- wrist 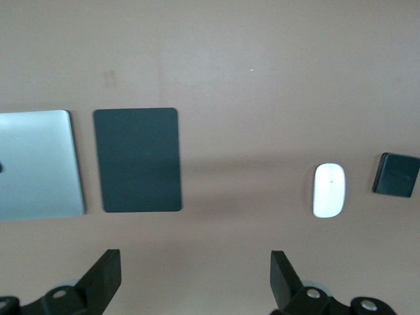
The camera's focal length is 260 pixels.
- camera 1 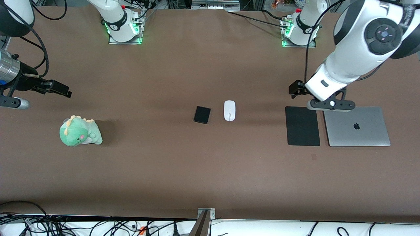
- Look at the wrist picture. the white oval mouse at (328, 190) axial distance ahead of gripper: 13.1 inches.
